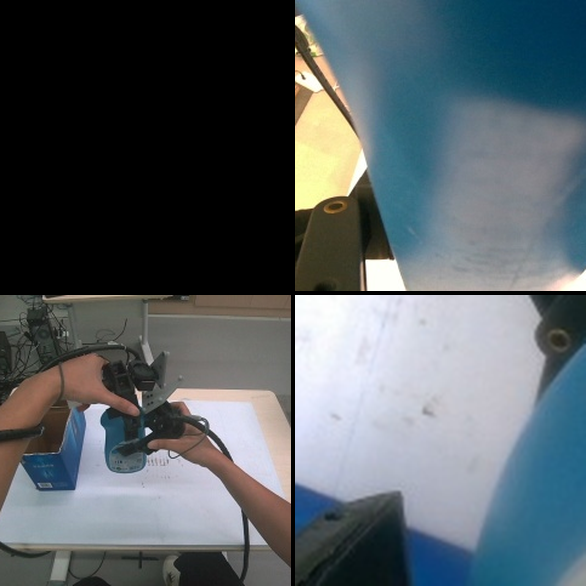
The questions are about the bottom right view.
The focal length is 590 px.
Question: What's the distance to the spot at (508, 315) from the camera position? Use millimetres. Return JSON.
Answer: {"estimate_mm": 345}

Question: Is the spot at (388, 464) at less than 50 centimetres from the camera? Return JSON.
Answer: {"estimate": true}

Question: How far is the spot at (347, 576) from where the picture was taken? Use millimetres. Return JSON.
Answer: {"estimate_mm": 86}

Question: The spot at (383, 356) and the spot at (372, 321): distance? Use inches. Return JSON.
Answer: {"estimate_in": 0.8}

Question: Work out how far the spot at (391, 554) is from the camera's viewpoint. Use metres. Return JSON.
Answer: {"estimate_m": 0.100}

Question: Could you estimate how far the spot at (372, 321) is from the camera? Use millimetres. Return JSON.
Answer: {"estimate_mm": 371}

